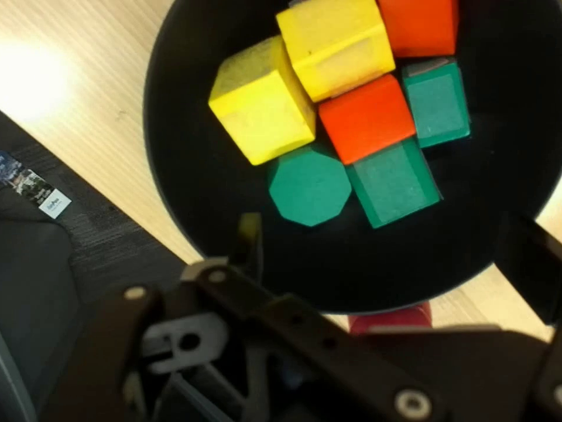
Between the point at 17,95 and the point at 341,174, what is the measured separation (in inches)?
7.15

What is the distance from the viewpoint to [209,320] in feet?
0.372

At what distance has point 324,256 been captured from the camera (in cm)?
23.1

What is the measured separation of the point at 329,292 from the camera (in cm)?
21.6

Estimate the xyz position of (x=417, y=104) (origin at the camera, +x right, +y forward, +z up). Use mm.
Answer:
(59, 182, 46)

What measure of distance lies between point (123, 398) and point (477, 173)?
7.19 inches

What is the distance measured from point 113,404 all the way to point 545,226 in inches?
10.53

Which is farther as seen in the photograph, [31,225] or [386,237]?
[31,225]

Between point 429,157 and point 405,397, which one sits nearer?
point 405,397

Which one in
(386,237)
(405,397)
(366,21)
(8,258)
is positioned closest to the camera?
(405,397)

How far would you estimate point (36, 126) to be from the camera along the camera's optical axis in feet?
0.816

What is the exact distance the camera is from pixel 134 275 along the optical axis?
4.424 feet

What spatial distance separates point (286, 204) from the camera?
0.639 feet

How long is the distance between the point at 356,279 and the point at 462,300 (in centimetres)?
10.4

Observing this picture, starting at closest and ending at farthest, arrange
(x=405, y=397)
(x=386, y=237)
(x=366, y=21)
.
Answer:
(x=405, y=397)
(x=366, y=21)
(x=386, y=237)

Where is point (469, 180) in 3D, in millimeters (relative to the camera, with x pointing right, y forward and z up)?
(93, 205, 15)

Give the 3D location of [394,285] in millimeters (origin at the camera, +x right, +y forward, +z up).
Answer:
(57, 210, -37)

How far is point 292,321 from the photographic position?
8.8 cm

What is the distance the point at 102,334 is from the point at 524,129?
17.9 cm

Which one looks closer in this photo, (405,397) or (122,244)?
(405,397)

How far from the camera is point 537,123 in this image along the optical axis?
0.575ft

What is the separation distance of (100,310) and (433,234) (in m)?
0.163

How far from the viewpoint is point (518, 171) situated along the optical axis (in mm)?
185
